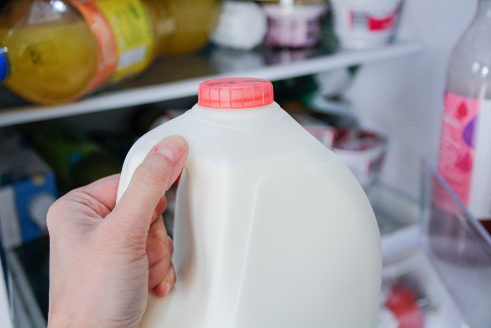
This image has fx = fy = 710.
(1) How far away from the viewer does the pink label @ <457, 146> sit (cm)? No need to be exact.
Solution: roughly 54 centimetres
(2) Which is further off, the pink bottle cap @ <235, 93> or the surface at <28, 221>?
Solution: the surface at <28, 221>
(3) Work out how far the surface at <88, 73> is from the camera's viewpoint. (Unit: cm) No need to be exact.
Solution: roughly 52 centimetres
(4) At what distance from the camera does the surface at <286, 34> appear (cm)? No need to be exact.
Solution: roughly 70 centimetres
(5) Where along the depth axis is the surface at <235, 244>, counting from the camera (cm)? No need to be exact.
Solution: roughly 36 centimetres
